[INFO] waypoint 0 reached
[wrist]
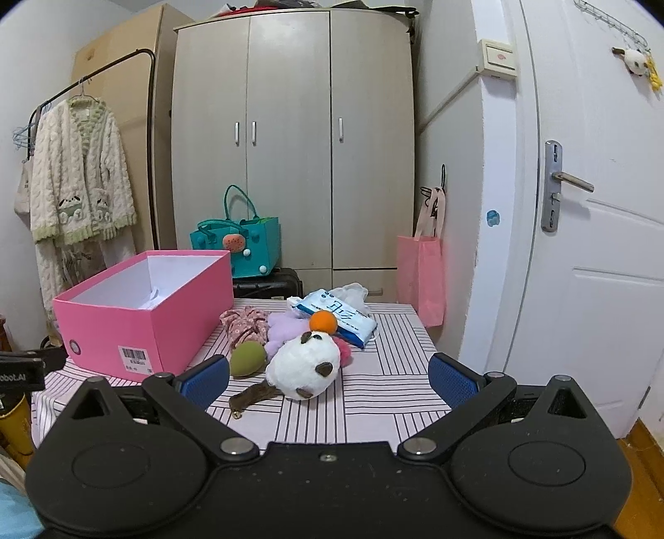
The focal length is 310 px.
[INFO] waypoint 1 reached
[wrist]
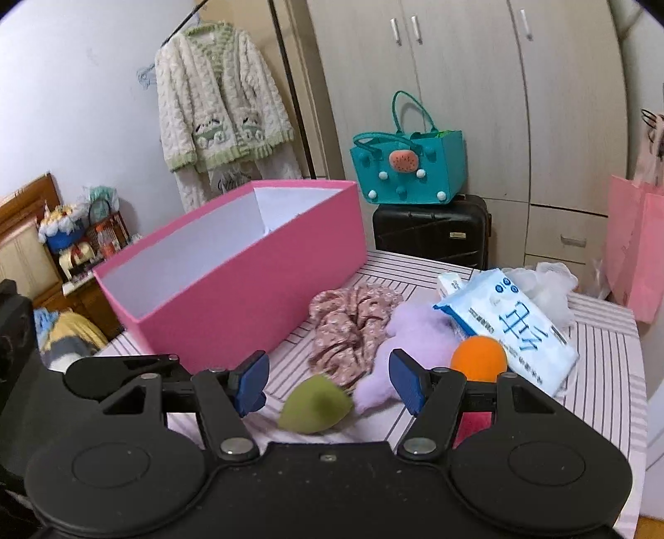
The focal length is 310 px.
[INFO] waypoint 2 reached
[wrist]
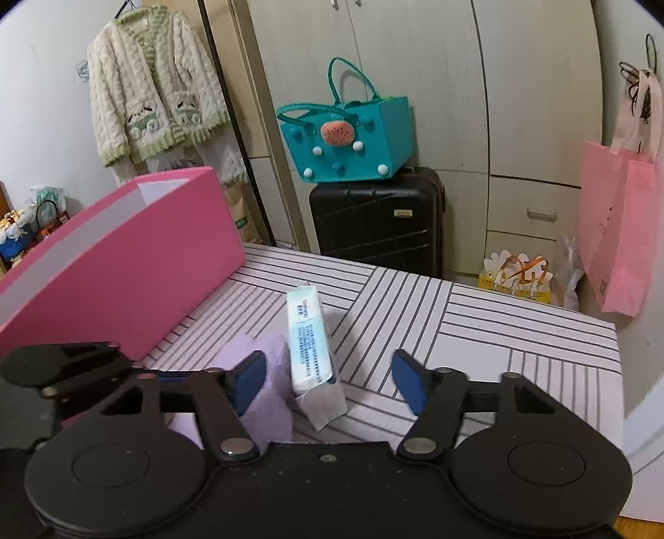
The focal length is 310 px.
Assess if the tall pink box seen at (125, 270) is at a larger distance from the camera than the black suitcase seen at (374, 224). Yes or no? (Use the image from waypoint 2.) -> no
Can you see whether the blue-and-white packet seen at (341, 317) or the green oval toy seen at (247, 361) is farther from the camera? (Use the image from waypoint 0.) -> the blue-and-white packet
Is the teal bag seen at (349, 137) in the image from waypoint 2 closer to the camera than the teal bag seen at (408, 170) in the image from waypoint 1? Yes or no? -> yes
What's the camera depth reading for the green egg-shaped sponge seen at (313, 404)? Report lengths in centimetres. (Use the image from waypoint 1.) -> 20.2 centimetres
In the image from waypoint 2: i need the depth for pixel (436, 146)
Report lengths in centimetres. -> 77.5 centimetres
